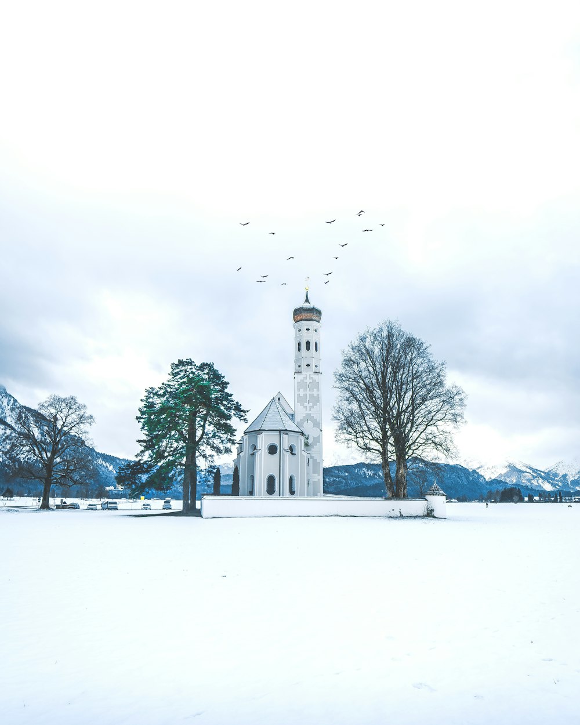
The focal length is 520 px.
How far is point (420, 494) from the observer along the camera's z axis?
1866 inches

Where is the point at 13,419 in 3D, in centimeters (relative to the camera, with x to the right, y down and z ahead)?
(-2975, 607, 5541)

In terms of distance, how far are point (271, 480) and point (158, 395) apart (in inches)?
572

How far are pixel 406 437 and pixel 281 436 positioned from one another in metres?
15.1

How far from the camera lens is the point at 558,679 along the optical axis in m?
6.25

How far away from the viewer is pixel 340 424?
41.7 meters

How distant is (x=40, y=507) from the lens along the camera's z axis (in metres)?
57.3

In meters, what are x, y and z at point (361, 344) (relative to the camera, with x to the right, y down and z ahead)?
(5.94, -1.48, 43.16)

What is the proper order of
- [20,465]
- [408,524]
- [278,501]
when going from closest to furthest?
[408,524], [278,501], [20,465]

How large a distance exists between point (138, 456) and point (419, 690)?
42.1m

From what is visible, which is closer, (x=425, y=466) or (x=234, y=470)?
(x=425, y=466)

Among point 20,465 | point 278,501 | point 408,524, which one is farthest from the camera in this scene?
point 20,465

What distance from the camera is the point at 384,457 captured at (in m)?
40.6

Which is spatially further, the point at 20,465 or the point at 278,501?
the point at 20,465

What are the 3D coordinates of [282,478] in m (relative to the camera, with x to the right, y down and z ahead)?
(-0.71, 11.45, 50.78)

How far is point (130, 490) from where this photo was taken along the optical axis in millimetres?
45531

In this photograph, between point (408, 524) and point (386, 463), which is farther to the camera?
point (386, 463)

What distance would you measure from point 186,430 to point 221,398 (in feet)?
13.1

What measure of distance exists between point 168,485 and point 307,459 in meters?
19.6

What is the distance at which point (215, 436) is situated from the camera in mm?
43625

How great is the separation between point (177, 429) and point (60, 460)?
71.8ft

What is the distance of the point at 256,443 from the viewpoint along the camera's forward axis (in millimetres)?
52844

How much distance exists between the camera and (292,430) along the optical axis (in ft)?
174
